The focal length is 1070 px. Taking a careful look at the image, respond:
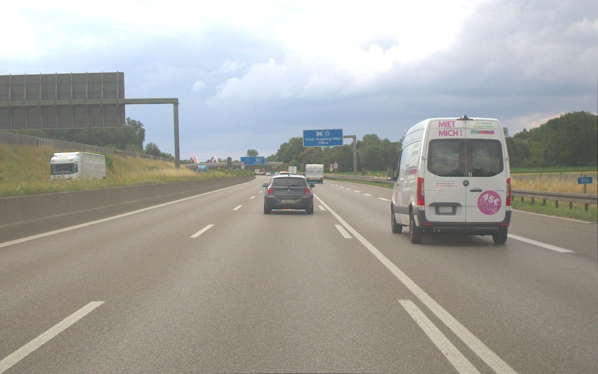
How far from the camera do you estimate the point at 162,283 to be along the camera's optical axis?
14.4 m

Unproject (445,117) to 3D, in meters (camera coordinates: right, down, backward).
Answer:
(2.91, -1.28, -20.84)

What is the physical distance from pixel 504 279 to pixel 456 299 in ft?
8.25

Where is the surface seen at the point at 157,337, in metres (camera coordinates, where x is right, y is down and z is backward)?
(-1.28, 1.40, -9.74)

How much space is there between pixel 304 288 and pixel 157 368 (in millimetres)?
5676

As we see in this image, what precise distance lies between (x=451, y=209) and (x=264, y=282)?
22.8 feet

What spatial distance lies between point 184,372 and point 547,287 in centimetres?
723

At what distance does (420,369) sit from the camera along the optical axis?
8.17 metres

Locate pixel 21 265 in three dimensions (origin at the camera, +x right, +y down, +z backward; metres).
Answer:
(-4.38, 1.30, -16.94)

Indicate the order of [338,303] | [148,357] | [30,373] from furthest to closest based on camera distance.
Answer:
1. [338,303]
2. [148,357]
3. [30,373]

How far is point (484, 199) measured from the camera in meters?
20.6

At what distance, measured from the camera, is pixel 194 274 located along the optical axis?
51.1 ft

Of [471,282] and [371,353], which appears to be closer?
[371,353]

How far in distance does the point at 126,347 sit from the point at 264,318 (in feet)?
6.96

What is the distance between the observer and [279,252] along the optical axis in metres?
19.9

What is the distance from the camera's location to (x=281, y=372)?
8.14 m

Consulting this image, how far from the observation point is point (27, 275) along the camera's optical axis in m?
15.4

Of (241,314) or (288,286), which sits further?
(288,286)

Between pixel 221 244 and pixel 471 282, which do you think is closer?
pixel 471 282

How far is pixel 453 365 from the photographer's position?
27.4 feet

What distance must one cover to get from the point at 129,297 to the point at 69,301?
728mm

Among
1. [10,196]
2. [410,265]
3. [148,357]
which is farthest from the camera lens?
[10,196]

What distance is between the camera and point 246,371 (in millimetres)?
8196
